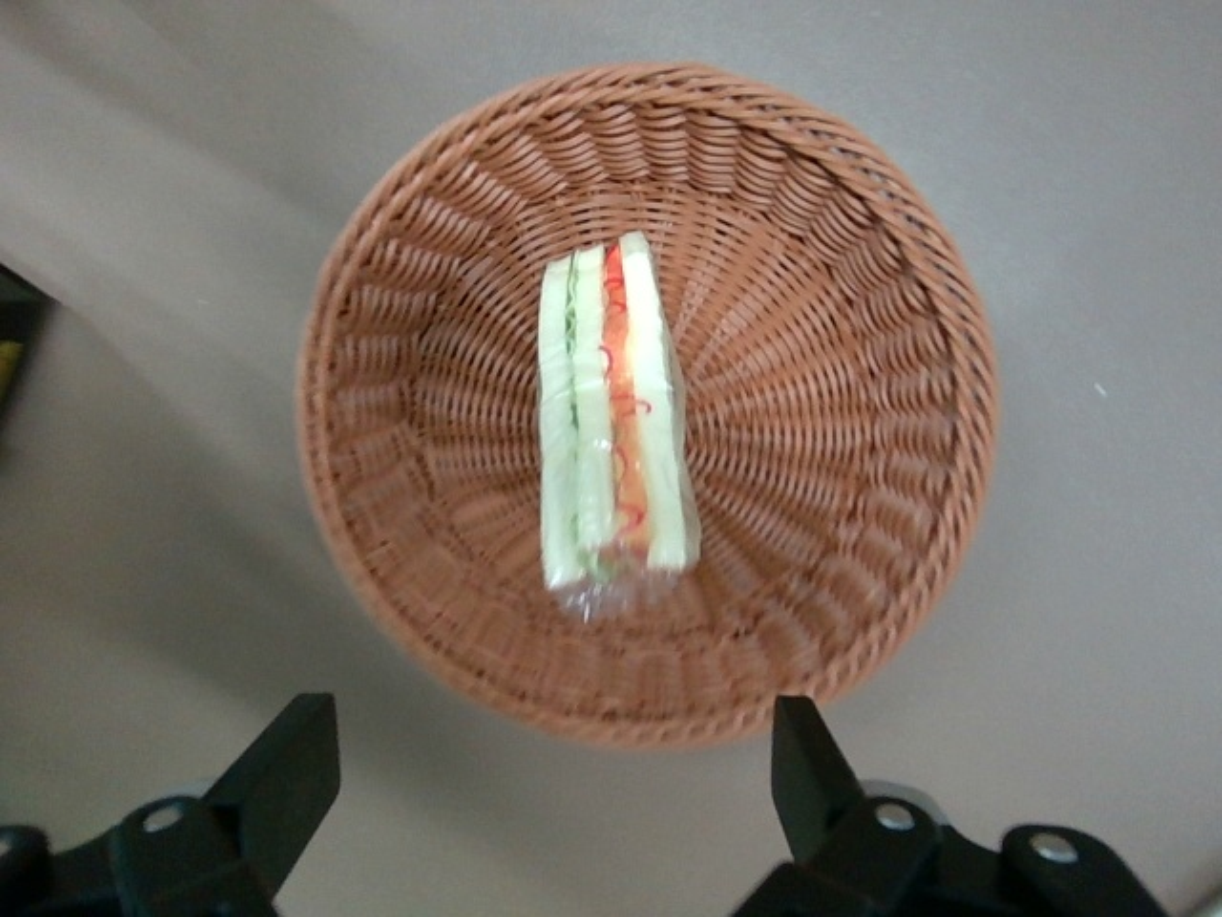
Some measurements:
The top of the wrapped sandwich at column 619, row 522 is 126 mm above the table.
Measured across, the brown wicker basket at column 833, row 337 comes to 289 mm.
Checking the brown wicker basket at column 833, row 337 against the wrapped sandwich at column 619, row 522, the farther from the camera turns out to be the brown wicker basket.
